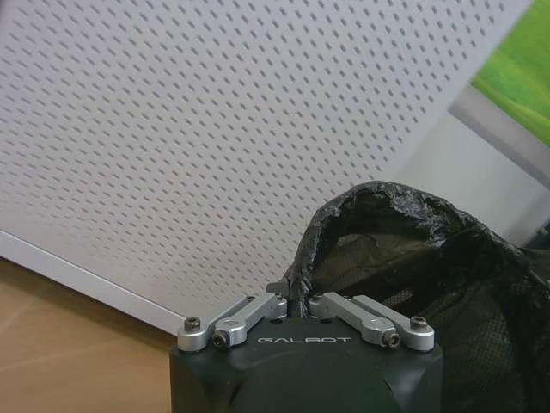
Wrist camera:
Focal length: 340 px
1. Point (480, 49): less than 80 cm from camera?
Yep.
2. the depth at point (279, 132), in cm? Just the number.
52.4
3. How far back from the lens is point (402, 111), in cm? Just the number.
51.9
